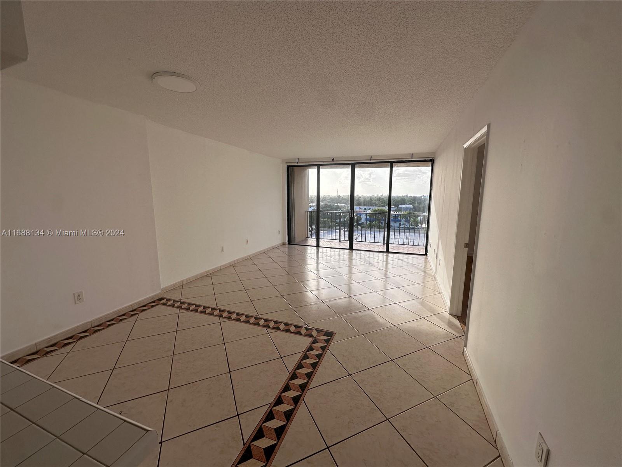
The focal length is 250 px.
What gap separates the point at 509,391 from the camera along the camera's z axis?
1.29 meters

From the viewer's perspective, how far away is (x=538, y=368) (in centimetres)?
103

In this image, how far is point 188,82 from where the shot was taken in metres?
1.98

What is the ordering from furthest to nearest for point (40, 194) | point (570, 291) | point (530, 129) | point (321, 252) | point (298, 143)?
point (321, 252) → point (298, 143) → point (40, 194) → point (530, 129) → point (570, 291)

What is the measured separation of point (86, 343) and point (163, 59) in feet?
8.23

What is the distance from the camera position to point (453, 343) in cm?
230

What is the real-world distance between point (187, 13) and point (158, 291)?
3151 mm

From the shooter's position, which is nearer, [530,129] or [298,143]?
[530,129]

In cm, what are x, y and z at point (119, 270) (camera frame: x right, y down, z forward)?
(-216, 42, 283)

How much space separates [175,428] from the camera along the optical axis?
145cm

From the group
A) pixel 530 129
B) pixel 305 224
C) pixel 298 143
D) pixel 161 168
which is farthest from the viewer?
pixel 305 224

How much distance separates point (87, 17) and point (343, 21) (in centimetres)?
133

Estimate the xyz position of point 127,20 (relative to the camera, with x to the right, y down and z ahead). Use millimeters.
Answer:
(-965, -1121, 1313)

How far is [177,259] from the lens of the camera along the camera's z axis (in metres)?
3.66

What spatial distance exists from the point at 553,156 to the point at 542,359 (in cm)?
82

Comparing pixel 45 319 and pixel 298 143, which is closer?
pixel 45 319

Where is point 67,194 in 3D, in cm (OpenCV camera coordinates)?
(-227, -36, 233)

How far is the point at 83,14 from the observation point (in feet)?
4.17

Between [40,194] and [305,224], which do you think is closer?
[40,194]

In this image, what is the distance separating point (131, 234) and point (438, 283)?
4150mm

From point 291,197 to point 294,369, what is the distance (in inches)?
203

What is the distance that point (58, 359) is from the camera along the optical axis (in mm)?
2072

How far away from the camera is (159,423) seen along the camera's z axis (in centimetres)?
150
